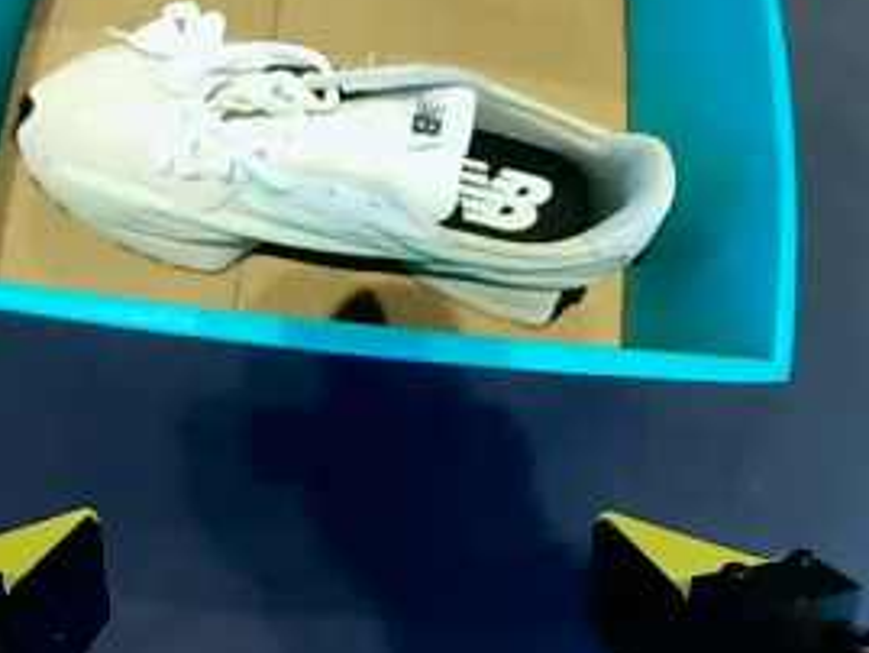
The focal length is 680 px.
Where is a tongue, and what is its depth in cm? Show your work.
Location: (402, 143)
Edge pixels: (304, 125), (463, 157)
Size in pixels = sqrt((463 - 304)**2 + (157 - 125)**2) = 162 px
True size ~ 6.1 cm
Distance = focal length * true size / size in pixels = 680 * 6.1 / 162 = 25.6 cm
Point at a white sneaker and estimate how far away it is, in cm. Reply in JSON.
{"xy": [198, 147], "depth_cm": 25.9}
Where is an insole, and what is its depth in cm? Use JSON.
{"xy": [521, 192], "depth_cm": 31.1}
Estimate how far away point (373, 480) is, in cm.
34.1
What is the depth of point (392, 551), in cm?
33.8
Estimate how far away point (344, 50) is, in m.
0.358
